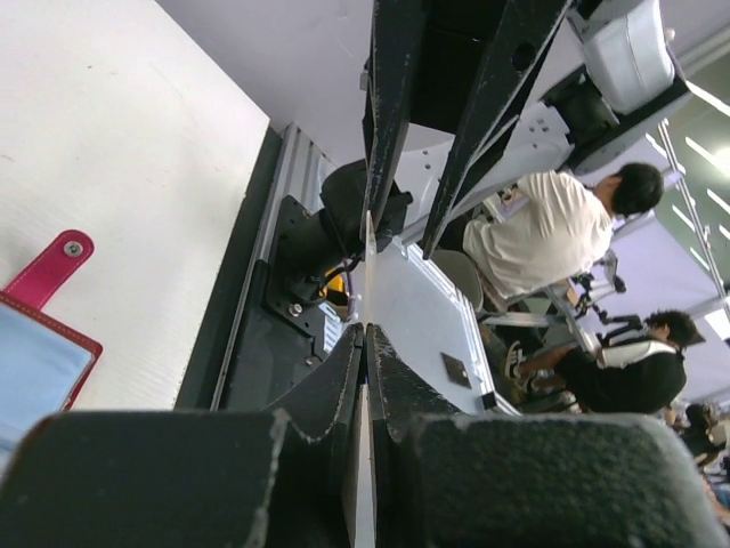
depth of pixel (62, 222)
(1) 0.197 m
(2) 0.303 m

2

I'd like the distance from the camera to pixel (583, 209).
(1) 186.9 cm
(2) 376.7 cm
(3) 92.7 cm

1

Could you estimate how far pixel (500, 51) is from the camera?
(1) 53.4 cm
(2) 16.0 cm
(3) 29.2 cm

2

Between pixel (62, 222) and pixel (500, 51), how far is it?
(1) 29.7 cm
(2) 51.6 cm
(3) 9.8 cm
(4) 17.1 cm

1

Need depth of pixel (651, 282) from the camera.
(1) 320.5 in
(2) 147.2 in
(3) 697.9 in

2

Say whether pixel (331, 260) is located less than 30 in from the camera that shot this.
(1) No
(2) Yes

2

